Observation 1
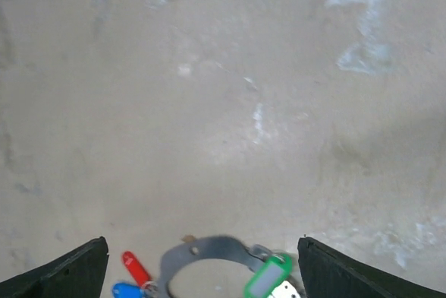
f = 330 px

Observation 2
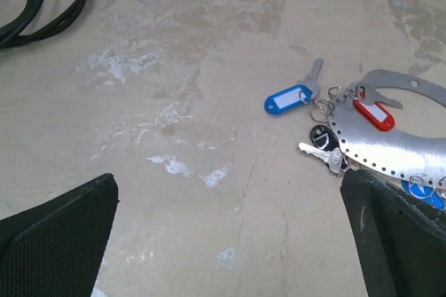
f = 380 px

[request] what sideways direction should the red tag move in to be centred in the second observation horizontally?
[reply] left
